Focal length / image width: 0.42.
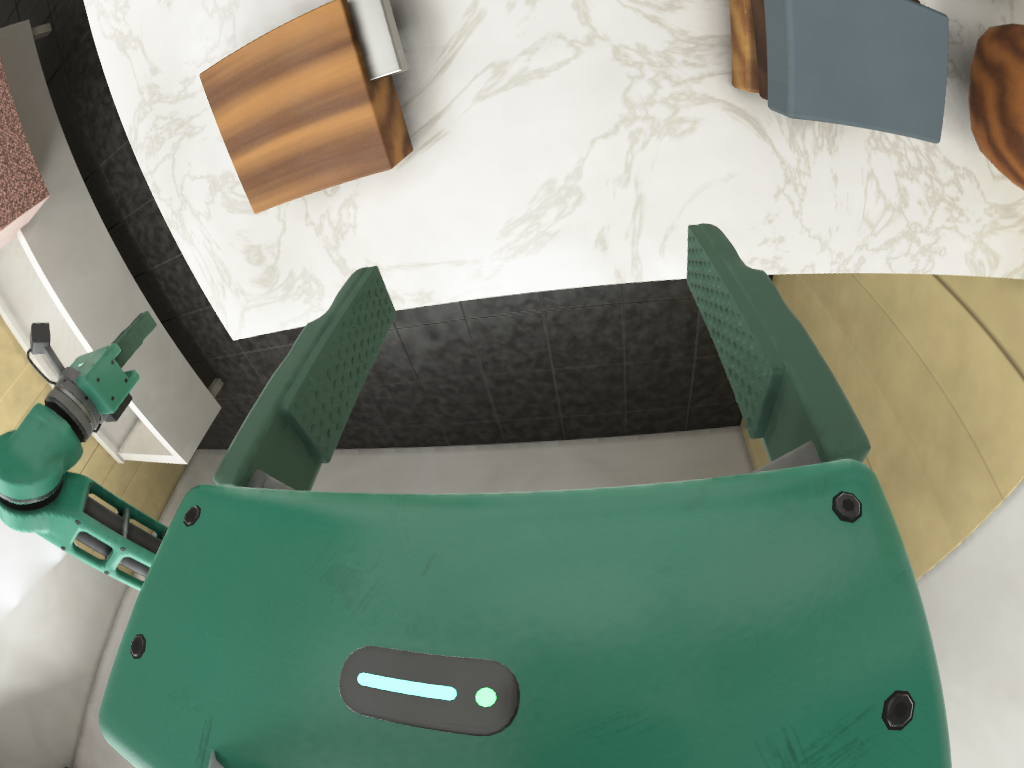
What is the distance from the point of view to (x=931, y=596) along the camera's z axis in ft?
1.595

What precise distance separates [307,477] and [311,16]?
306mm

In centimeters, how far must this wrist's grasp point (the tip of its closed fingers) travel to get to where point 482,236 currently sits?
26.1

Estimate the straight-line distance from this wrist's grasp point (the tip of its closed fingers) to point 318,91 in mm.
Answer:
247

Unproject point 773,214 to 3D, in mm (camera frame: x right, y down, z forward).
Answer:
(241, -156, 329)

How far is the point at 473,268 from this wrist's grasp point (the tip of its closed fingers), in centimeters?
27.8

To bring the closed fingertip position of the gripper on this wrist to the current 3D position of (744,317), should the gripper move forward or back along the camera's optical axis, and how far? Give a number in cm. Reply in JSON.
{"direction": "back", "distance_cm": 5.5}

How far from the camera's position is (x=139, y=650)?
0.038 metres

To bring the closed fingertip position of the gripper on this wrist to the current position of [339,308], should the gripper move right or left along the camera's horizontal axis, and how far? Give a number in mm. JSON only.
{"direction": "left", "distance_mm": 59}

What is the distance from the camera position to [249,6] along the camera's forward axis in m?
0.223

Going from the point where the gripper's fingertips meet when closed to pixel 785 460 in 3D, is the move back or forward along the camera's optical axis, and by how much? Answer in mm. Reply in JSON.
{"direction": "back", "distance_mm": 79}

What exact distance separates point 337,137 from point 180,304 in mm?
1953

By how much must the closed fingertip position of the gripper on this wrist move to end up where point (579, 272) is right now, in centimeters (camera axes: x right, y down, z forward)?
(5.8, -6.7, 25.8)

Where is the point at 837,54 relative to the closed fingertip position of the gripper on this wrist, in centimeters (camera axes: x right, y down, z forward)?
(18.6, -15.6, 1.0)

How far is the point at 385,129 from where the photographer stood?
272 mm

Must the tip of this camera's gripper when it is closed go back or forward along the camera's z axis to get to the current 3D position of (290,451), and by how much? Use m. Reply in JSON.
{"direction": "back", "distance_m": 0.044}

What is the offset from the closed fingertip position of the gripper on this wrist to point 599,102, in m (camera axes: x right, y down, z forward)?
(0.062, -0.183, 0.146)

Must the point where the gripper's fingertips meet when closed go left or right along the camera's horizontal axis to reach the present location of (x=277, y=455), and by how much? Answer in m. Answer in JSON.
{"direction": "left", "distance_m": 0.062}

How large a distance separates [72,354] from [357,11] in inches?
100.43

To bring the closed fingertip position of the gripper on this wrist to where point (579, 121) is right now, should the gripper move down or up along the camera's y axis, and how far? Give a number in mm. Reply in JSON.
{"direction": "up", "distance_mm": 171}
